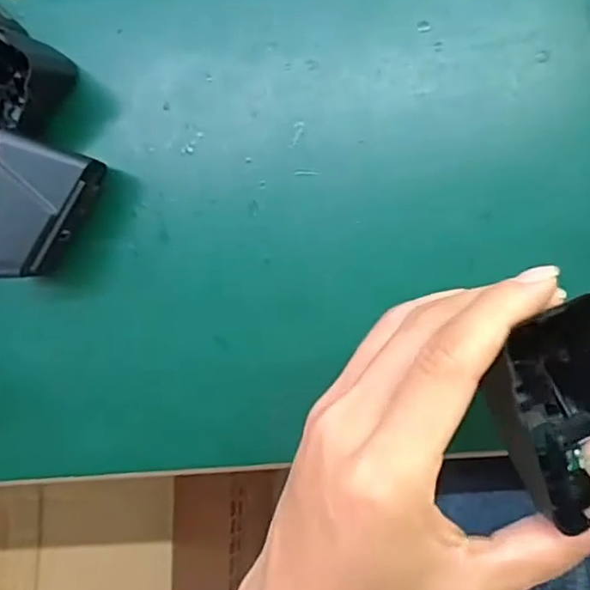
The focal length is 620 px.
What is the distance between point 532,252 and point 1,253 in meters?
0.241

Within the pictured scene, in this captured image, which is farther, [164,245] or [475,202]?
[164,245]

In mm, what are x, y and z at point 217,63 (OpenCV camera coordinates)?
(-38, -119, 309)

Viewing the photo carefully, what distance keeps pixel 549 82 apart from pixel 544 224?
6.7 cm

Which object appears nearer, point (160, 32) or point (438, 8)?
point (438, 8)

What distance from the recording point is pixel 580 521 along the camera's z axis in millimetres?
194

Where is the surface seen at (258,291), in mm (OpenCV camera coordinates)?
(-16, -4, 309)

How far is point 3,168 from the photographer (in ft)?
0.937

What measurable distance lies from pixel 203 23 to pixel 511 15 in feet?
0.506

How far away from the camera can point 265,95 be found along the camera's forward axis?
30.2cm

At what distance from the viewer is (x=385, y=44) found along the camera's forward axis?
28.8 centimetres

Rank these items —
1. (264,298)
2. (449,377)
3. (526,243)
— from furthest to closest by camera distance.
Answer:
(264,298) → (526,243) → (449,377)

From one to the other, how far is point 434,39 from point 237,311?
16.4 cm

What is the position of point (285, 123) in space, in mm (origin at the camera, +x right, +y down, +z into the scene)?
(-4, -87, 300)

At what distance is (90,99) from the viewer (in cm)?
32.4

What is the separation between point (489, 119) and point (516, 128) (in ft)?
0.044

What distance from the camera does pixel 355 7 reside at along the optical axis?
0.953ft

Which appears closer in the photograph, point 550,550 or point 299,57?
point 550,550

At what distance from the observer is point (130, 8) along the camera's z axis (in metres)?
0.320

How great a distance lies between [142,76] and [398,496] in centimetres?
24.6

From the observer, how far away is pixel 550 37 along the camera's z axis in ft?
0.884

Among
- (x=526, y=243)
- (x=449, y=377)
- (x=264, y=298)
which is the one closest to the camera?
(x=449, y=377)

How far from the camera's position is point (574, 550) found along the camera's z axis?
0.197m
